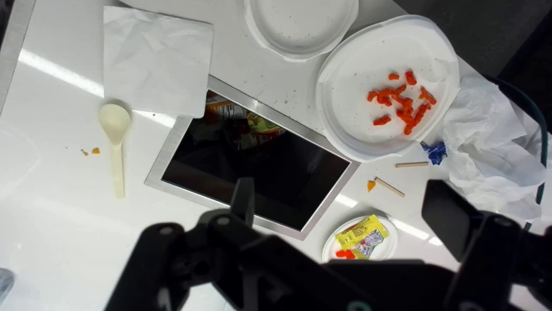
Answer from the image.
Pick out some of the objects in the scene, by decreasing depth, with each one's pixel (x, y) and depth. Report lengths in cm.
- white plate: [387, 249]; 62.2 cm
- yellow candy wrapper: [349, 239]; 58.3 cm
- blue crumpled wrapper: [437, 153]; 53.7 cm
- crumpled white tissue: [494, 173]; 53.0 cm
- orange food crumb: [424, 94]; 48.1 cm
- orange food crumb: [411, 80]; 46.4 cm
- white plate: [378, 55]; 44.2 cm
- white plate: [298, 30]; 40.8 cm
- white plastic spoon: [115, 121]; 40.2 cm
- crumpled white tissue: [158, 63]; 38.8 cm

